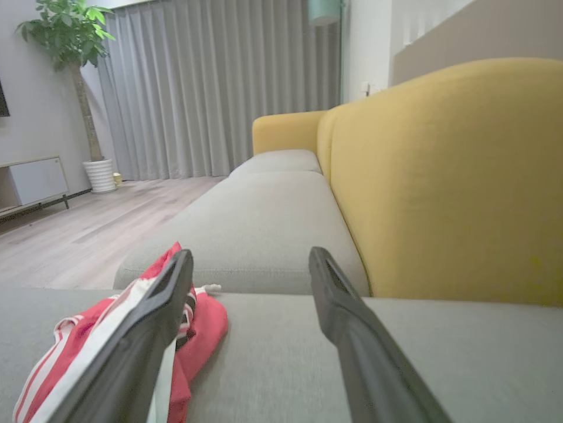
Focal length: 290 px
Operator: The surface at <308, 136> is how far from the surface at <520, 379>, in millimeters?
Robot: I get 2622 millimeters.
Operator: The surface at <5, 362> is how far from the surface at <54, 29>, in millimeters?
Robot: I get 3576 millimeters.
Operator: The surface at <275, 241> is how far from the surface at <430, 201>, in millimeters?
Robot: I get 309 millimeters.
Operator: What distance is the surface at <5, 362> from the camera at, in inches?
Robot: Roughly 10.7 inches.
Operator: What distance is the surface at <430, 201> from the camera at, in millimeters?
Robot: I'd say 464 millimeters.
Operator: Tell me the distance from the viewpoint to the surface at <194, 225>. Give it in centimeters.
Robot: 76.5 centimeters from the camera.
